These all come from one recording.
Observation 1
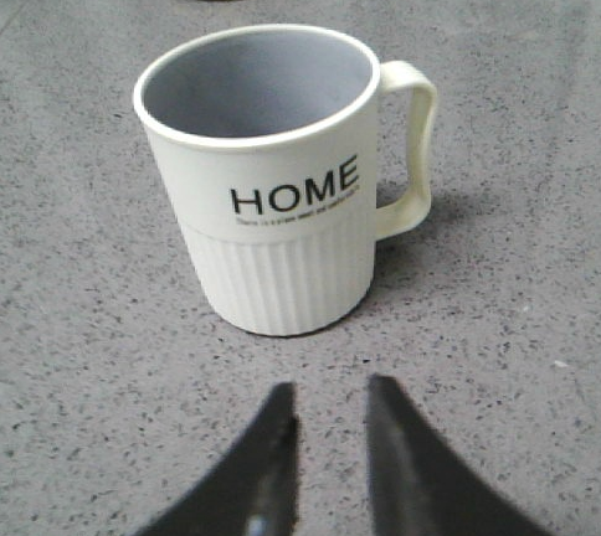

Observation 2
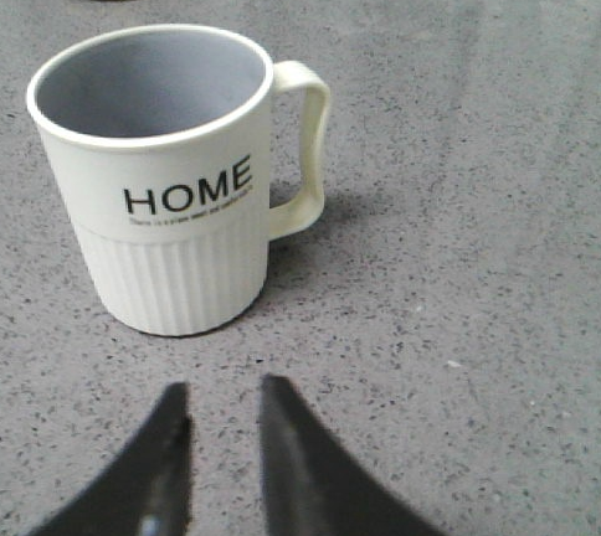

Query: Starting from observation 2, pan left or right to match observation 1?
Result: left
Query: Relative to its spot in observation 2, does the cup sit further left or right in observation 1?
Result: right
